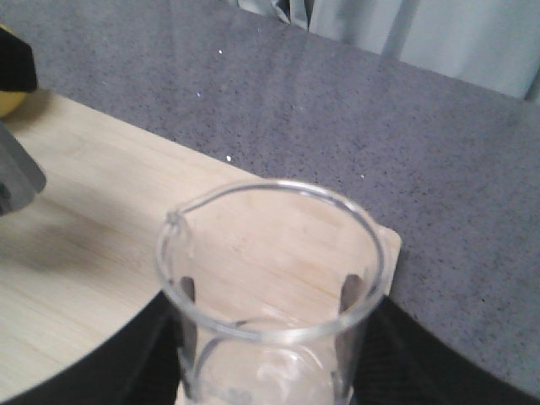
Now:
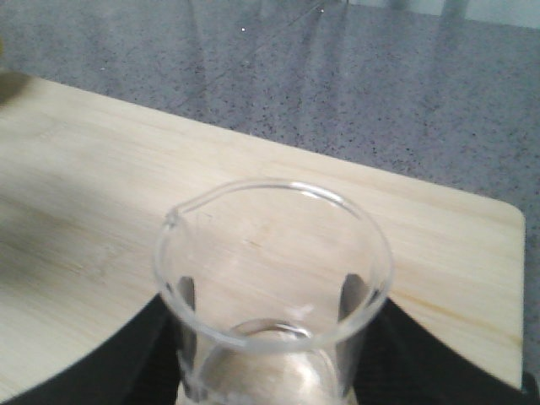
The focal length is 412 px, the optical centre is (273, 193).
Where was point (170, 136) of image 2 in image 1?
[172, 161]
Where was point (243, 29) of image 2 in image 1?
[220, 52]
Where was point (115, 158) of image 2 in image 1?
[134, 178]
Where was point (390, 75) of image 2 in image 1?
[334, 113]
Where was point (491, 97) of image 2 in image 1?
[403, 141]
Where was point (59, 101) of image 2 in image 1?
[81, 121]
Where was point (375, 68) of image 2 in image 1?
[324, 105]
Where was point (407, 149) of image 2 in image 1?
[339, 181]
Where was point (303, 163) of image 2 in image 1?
hidden
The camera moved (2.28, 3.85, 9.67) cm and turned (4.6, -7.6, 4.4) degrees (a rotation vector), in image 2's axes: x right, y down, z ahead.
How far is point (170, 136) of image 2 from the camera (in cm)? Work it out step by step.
Same point in image 1: (172, 161)
Lens distortion: small
With the camera's turn undone = (172, 161) rotated by (-4.6, 7.6, -4.4) degrees = (228, 200)
Shift in y = 200 - 136 = 64 px
Pixels from centre = 200 - 193 = 7 px
Depth = (focal length * move down - pixels from centre * move ahead) / shift = (412 * 3.85 - 7 * 9.67) / 64 = (1586.2 - 67.69) / 64 = 1518.51 / 64 = 23.7 cm
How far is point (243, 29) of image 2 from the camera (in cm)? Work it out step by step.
Same point in image 1: (220, 52)
Lens distortion: small
With the camera's turn undone = (220, 52) rotated by (-4.6, 7.6, -4.4) degrees = (266, 91)
Shift in y = 91 - 29 = 62 px
Pixels from centre = 91 - 193 = -102 px
Depth = (focal length * move down - pixels from centre * move ahead) / shift = (412 * 3.85 - (-102) * 9.67) / 62 = (1586.2 - (-986.34)) / 62 = 2572.54 / 62 = 41.5 cm
